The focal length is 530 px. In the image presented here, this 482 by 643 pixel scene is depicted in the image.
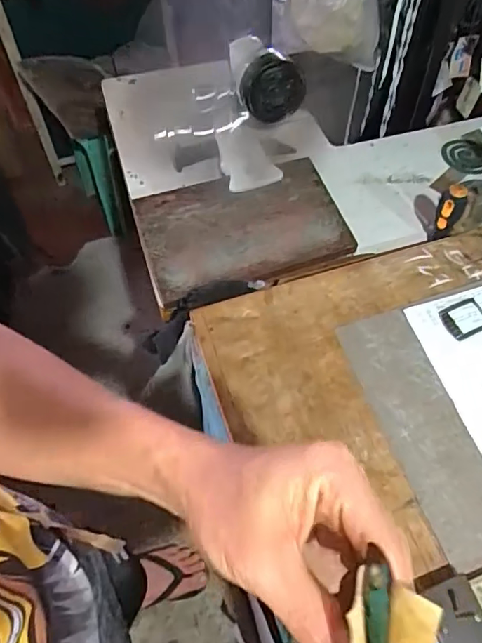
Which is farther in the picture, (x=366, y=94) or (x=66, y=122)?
(x=66, y=122)

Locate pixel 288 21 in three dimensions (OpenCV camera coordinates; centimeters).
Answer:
(8.1, -52.2, 87.0)

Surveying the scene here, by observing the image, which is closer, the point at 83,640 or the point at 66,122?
the point at 83,640

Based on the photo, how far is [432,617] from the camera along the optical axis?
0.209 metres

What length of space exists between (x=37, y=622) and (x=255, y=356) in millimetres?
357

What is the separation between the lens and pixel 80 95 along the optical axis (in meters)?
1.399

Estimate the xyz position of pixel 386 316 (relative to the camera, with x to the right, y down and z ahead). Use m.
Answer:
(0.184, -0.007, 0.655)

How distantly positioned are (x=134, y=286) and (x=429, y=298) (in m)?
1.273

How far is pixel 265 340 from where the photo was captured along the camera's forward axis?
0.645 meters

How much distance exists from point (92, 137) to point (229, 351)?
1.076 m

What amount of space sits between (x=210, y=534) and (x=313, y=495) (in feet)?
0.178

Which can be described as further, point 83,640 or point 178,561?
point 178,561

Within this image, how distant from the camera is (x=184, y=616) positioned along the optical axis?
1217 mm

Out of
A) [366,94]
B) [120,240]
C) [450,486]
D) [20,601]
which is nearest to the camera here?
[20,601]

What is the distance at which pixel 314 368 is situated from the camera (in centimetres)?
62.2

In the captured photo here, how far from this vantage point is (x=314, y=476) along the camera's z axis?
0.828 feet

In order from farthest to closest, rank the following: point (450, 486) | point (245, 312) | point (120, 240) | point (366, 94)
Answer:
point (120, 240), point (366, 94), point (245, 312), point (450, 486)

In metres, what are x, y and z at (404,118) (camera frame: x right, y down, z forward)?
(0.336, -0.418, 1.033)

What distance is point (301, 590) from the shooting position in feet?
0.781

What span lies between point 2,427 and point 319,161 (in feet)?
2.151

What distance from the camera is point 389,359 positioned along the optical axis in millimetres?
625

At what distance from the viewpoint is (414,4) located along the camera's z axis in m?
0.841

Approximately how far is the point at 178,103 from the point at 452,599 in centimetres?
75.4
